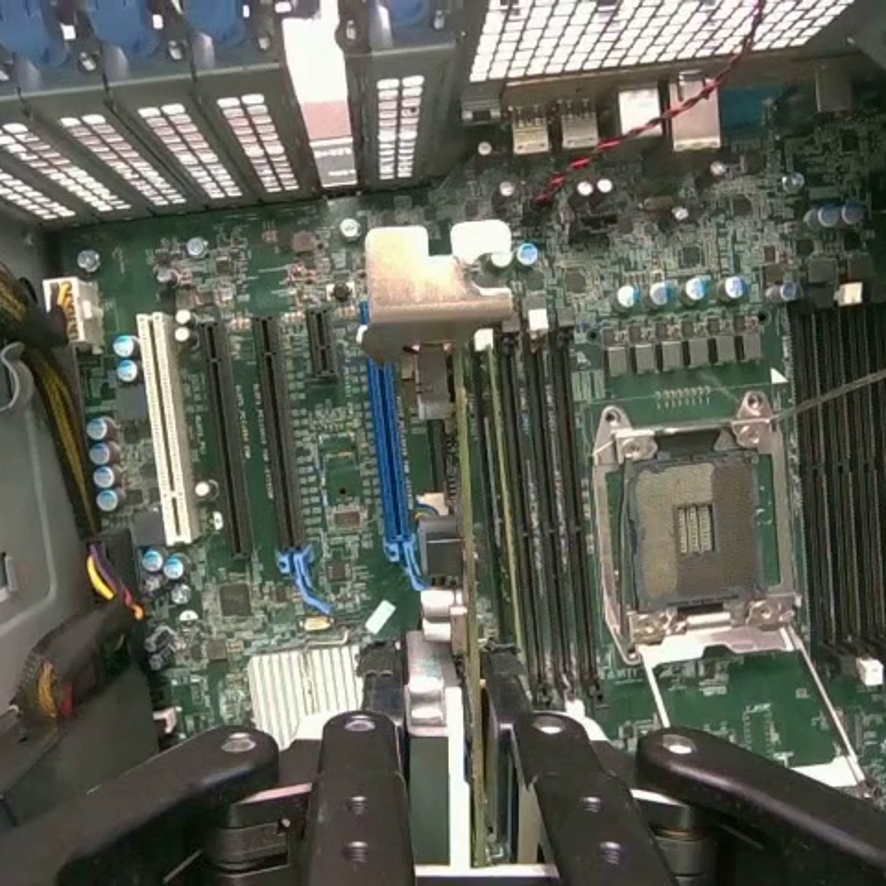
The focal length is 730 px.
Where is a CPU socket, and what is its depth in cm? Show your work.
Pixel: (689, 497)
Edges: (684, 426), (705, 644)
Size in the image = √((705 − 684)² + (644 − 426)²) = 219 px
True size ≈ 8.5 cm
Distance from the camera = focal length × true size ÷ size in the image = 730 × 8.5 ÷ 219 = 28.3 cm
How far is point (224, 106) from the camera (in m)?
0.185
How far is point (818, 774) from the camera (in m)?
0.245
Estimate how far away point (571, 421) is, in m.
0.279
